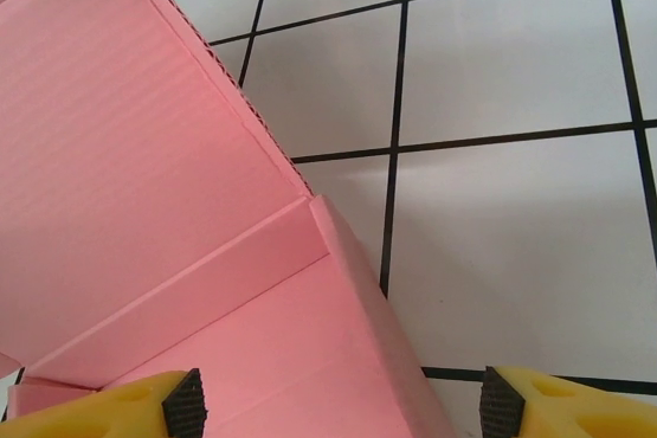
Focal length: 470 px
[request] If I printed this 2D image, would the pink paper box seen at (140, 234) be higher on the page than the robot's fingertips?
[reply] yes
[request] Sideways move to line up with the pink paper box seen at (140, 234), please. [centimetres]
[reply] left: 7.2 centimetres
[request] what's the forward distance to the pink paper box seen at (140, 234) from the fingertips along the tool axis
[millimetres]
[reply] 82 millimetres
